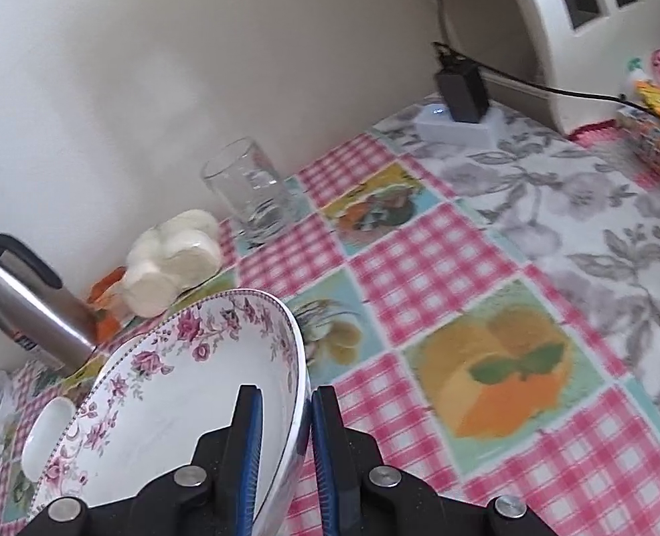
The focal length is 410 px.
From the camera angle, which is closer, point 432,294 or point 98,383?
point 98,383

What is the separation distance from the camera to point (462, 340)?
0.977 ft

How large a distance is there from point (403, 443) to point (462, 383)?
59 mm

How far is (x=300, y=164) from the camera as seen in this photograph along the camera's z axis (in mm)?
654

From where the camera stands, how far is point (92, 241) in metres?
0.625

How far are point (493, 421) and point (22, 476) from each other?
24.65 inches

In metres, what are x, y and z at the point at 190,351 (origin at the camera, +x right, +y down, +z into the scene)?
(-0.074, 0.045, 0.208)

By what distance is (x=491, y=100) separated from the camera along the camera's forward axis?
0.523 metres

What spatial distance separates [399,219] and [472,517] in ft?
1.216

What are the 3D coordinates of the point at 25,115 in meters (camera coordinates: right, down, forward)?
(-0.460, -0.248, 0.477)

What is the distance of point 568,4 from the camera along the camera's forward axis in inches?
12.85

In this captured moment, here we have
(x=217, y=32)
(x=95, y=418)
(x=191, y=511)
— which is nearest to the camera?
(x=191, y=511)

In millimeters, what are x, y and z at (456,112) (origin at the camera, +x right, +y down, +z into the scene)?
(150, -180, 440)

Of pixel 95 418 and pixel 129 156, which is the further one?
pixel 129 156

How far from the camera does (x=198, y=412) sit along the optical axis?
188 millimetres

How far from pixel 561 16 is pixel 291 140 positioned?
44.3 cm

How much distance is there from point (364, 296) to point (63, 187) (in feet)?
1.710

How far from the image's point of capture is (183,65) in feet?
1.720

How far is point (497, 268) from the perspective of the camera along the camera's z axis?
0.327m

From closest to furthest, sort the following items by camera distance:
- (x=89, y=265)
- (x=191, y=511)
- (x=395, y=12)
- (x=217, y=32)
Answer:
(x=191, y=511) → (x=217, y=32) → (x=395, y=12) → (x=89, y=265)

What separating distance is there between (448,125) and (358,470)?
0.456 meters

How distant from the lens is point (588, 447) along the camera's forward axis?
0.651 feet

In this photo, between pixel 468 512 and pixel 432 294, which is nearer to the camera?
pixel 468 512
